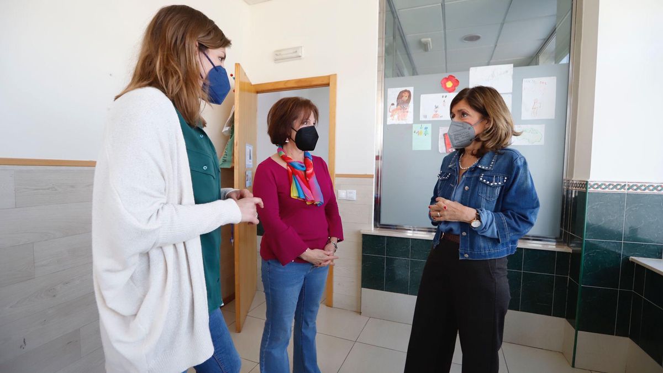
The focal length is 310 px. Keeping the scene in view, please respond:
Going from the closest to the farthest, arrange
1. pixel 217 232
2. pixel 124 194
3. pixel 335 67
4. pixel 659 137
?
pixel 124 194, pixel 217 232, pixel 659 137, pixel 335 67

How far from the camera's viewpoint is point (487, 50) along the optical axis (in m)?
2.37

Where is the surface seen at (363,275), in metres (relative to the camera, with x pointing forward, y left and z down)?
(2.63, -0.28, 0.76)

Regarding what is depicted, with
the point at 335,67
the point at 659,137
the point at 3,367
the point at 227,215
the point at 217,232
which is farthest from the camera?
the point at 335,67

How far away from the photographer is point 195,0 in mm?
2426

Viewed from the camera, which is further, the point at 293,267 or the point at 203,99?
the point at 293,267

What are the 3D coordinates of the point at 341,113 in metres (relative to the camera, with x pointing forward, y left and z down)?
(2.73, -0.09, -0.65)

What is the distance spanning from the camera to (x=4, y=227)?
134 cm

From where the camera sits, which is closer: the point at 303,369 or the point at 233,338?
the point at 303,369

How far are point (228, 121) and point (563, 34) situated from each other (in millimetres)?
2674

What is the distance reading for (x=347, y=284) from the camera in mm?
2744

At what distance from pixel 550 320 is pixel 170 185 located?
100 inches

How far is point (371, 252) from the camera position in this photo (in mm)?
2588

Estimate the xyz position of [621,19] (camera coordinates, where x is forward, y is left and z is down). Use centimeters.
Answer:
(185, -175, -100)

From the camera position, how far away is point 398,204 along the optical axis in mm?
2596

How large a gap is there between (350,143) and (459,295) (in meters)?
1.72

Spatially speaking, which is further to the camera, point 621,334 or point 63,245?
point 621,334

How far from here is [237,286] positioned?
93.1 inches

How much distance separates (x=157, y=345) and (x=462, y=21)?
3234 mm

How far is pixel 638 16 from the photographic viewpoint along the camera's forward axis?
1824 millimetres

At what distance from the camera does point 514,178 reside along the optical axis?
3.92ft

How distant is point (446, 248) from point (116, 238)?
1.16m

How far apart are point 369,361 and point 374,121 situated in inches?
70.8
